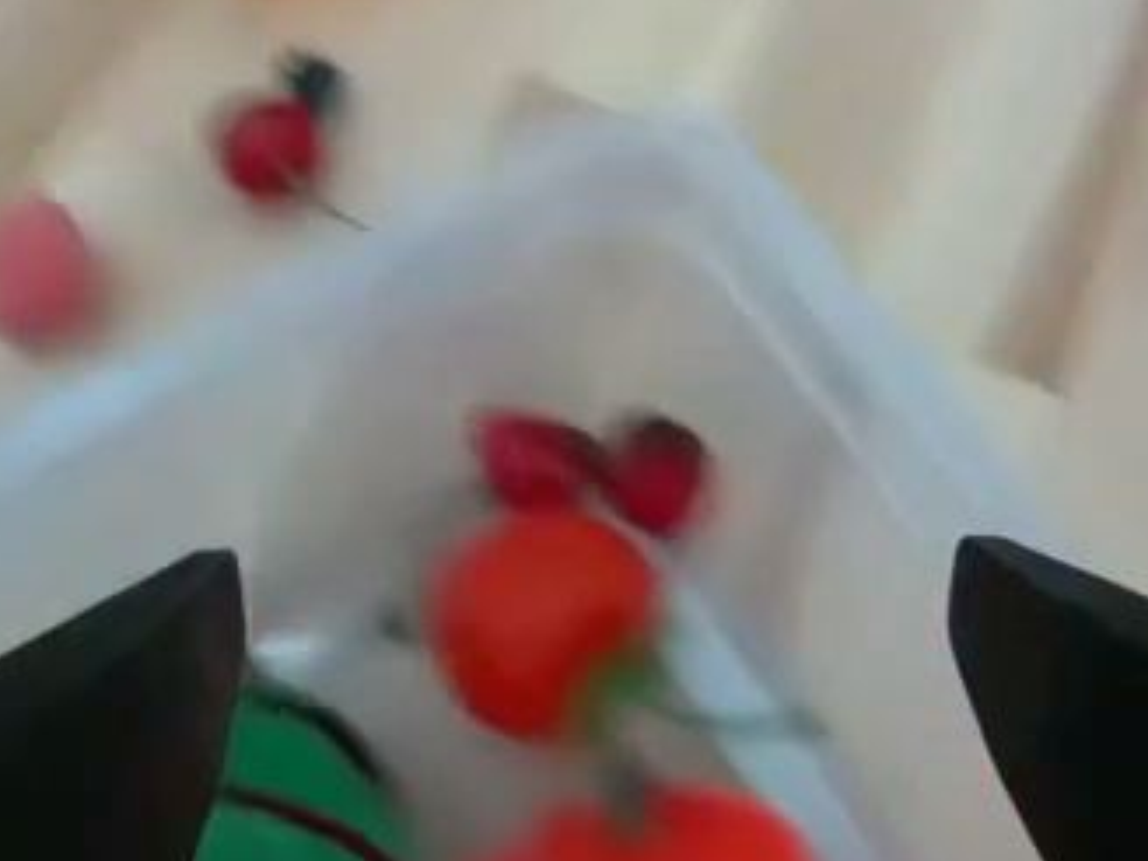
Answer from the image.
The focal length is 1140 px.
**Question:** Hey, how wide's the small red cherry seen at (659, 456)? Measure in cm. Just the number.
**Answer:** 1.9

